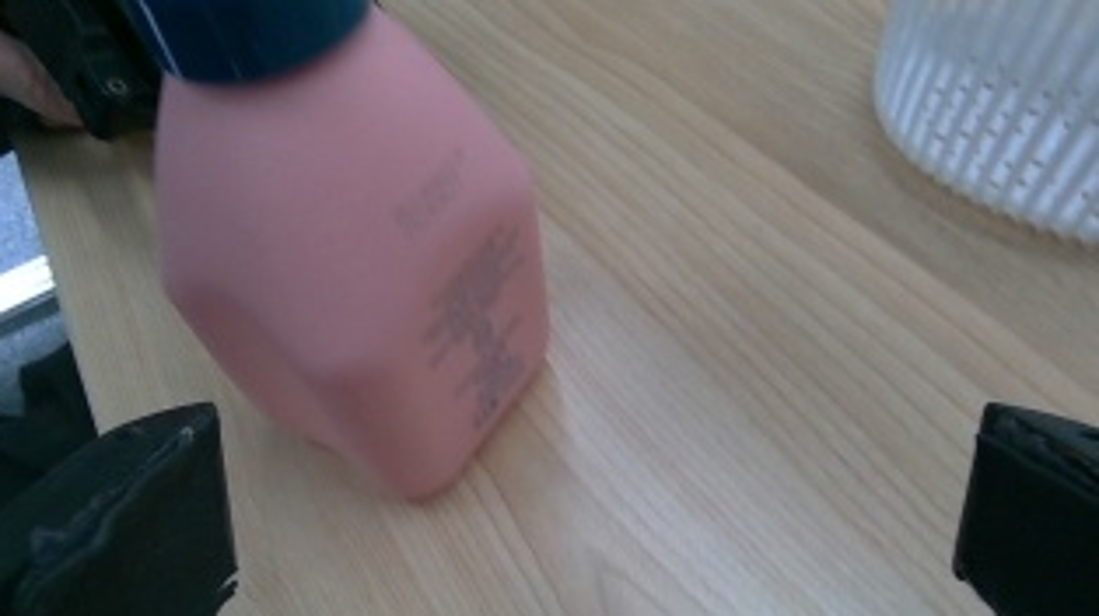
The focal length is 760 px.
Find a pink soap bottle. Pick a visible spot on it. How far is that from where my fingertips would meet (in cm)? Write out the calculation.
Where the fingertips would meet: pixel (583, 428), depth ~ 11.2 cm
Pink soap bottle: pixel (348, 187), depth ~ 13.0 cm
Forward = object depth - fingertip depth = 13.0 - 11.2 = 1.8 cm
Right of the fingertips ~ -3.9 cm
Down from the fingertips ~ -4.0 cm
Straight-line distance = sqrt(forward**2 + right**2 + down**2) = sqrt(1.8**2 + (-3.9)**2 + (-4.0)**2) = 5.9 cm
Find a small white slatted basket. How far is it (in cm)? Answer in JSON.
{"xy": [1072, 75], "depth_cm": 18.8}
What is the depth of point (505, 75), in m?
0.303
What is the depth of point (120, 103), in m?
0.223
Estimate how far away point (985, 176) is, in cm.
22.1
